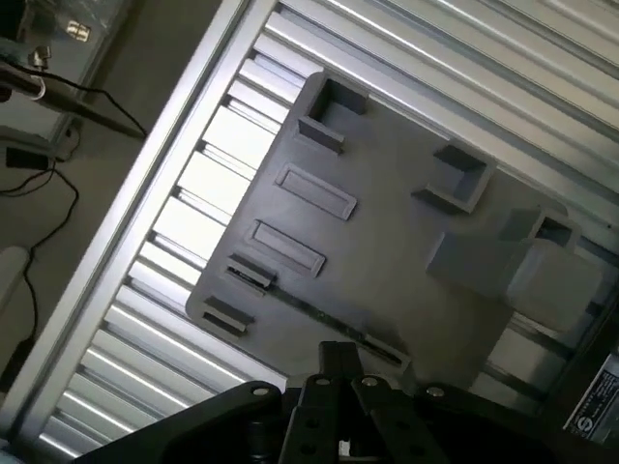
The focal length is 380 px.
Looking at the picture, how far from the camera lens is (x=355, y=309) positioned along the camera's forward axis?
28.1 cm

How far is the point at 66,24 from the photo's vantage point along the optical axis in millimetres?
1001

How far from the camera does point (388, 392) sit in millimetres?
102

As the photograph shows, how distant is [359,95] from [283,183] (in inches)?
3.08

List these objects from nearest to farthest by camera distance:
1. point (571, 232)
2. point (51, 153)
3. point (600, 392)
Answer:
point (571, 232), point (600, 392), point (51, 153)

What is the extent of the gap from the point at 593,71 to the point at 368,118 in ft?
0.565

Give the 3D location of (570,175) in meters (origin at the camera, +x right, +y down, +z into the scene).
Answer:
(0.197, -0.046, 0.284)

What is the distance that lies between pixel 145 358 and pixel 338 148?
21.8cm

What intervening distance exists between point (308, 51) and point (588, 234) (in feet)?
0.830

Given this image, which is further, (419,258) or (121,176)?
(121,176)

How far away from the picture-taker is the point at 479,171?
0.822ft

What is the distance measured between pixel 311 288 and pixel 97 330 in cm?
17.3

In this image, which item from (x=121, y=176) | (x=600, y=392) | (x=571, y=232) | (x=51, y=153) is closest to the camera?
(x=571, y=232)

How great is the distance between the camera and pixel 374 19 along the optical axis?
28.4 centimetres

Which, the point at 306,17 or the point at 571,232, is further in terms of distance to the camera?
the point at 306,17

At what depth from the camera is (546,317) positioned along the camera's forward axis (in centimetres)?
14.2

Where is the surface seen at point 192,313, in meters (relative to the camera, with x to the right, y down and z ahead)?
(-0.087, 0.058, 0.286)

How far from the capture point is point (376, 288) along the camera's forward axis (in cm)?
28.0

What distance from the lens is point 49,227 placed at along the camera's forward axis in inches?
46.32

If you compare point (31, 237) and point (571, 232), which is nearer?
point (571, 232)

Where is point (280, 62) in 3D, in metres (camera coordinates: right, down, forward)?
(-0.021, -0.132, 0.288)

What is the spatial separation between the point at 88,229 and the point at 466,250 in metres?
1.225

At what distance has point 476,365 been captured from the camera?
0.932 feet
